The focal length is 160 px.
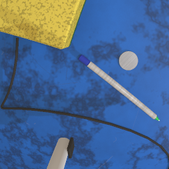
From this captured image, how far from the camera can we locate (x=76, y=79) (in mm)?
209

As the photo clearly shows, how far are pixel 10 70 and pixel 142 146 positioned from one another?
9.56 inches

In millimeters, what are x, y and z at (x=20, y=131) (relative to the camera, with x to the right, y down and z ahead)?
(-114, 81, 249)

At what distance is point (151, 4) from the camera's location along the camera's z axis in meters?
0.17

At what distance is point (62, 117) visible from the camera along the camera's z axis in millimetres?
230

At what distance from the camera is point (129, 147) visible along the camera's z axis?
235 mm

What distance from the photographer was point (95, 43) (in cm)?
19.2

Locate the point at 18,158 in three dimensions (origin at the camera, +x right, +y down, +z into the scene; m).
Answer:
(-0.138, 0.147, 0.273)

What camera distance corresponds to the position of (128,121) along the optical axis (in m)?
0.22

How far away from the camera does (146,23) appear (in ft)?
0.58

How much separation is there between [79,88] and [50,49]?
0.07m

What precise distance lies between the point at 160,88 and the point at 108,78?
0.255 ft

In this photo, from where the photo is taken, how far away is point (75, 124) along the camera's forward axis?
9.09 inches
